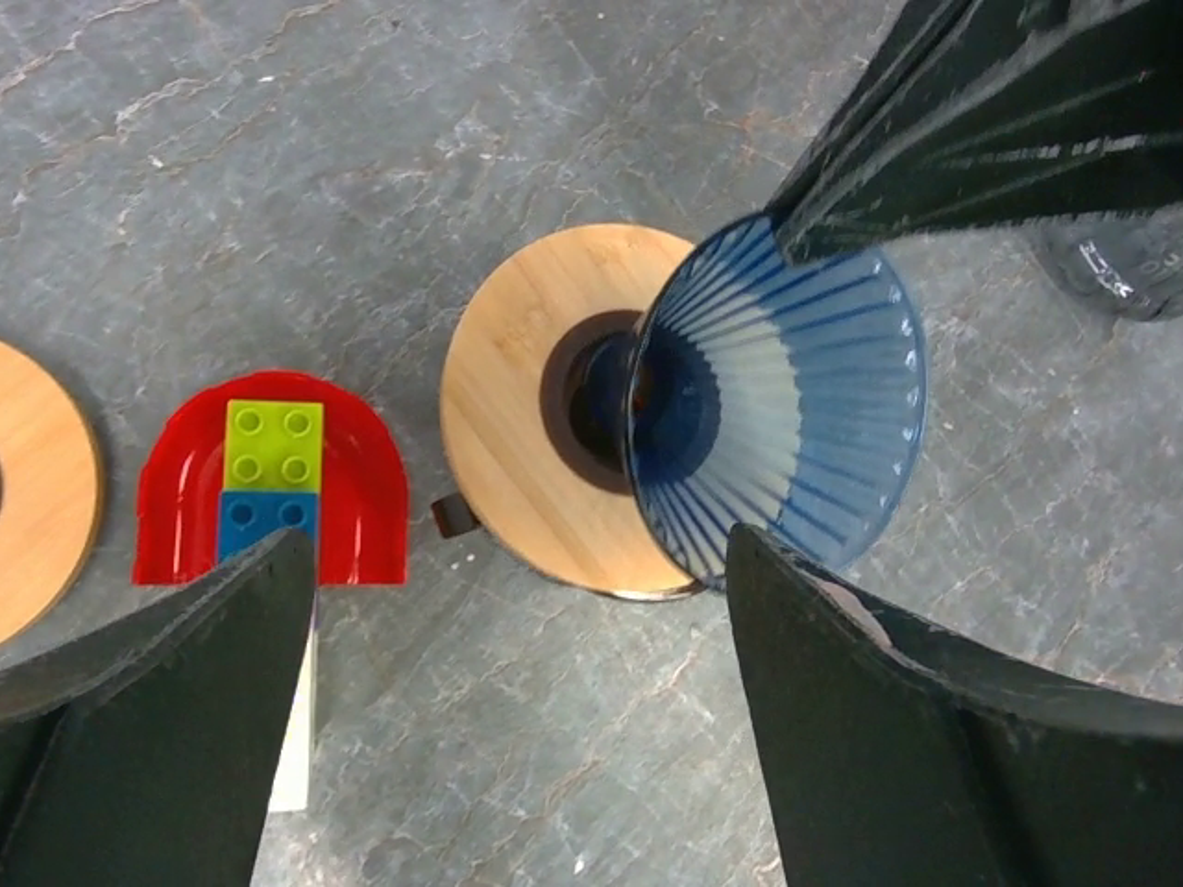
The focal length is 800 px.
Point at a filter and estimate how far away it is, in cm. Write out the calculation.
Pixel: (777, 355)
Edges: (706, 242), (844, 565)
Size in pixels = √((844 - 706)² + (565 - 242)²) = 351 px
Real size ≈ 9.2 cm
Depth = focal length · real size / size in pixels = 800 · 9.2 / 351 = 21.0 cm
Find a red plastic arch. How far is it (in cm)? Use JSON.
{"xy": [365, 499], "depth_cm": 30.2}
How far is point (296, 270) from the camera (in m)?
0.333
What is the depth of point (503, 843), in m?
0.318
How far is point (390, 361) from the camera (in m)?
0.336
